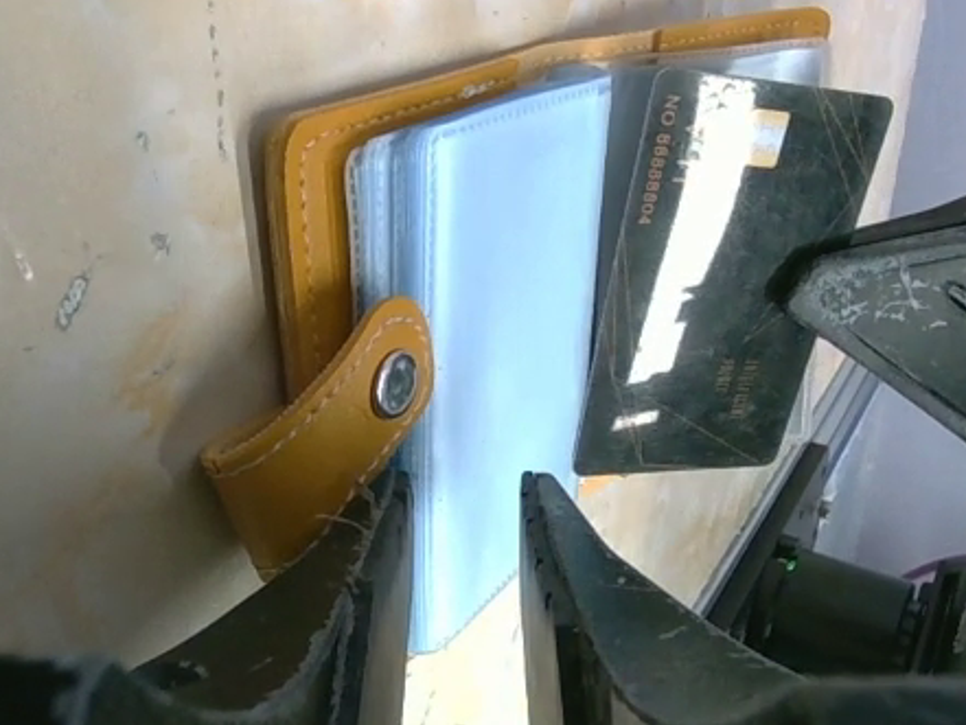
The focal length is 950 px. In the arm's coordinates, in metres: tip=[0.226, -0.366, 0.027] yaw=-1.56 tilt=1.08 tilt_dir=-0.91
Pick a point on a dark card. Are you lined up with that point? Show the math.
Dark card: at (759, 150)
Going straight down, the gripper lands at: (425, 482)
Gap right in the image: about 0.077 m
Gap up in the image: about 0.049 m
Image right, in the arm's axes = (cos(yaw), sin(yaw)) = (cos(-1.56), sin(-1.56)) = (0.011, -1.000)
Image up, in the arm's axes = (-sin(yaw), cos(yaw)) = (1.000, 0.011)
Move = gap right * image right + gap up * image up = 0.077 * (0.011, -1.000) + 0.049 * (1.000, 0.011) = (0.050, -0.076) m
Goal = tip + move = (0.226, -0.366) + (0.050, -0.076) = (0.276, -0.442) m
Length of the move = sqrt(0.050^2 + (-0.076)^2) = 0.091 m
Lined up (within 0.02 m)? 0.091 >= 0.02, so no
